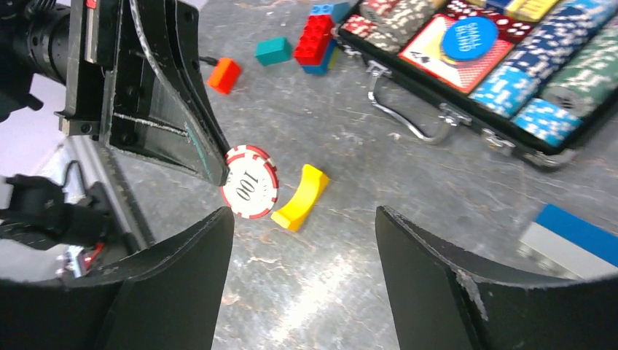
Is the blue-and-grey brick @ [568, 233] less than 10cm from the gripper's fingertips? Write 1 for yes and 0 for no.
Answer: 0
